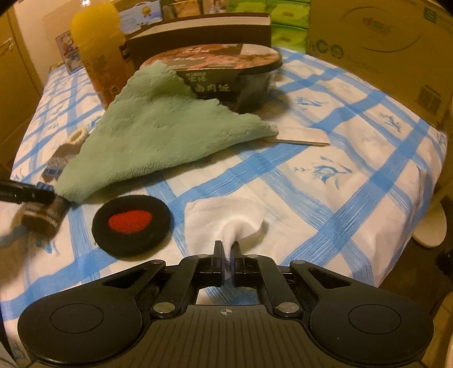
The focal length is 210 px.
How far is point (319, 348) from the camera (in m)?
0.042
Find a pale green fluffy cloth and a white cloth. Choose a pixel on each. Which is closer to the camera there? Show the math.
Pale green fluffy cloth: pixel (156, 125), depth ~ 23.8 cm
White cloth: pixel (228, 220), depth ~ 17.1 cm
Depths: 17.1 < 23.8
Closer: white cloth
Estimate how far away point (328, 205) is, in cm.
19.6
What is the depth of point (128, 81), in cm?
23.0
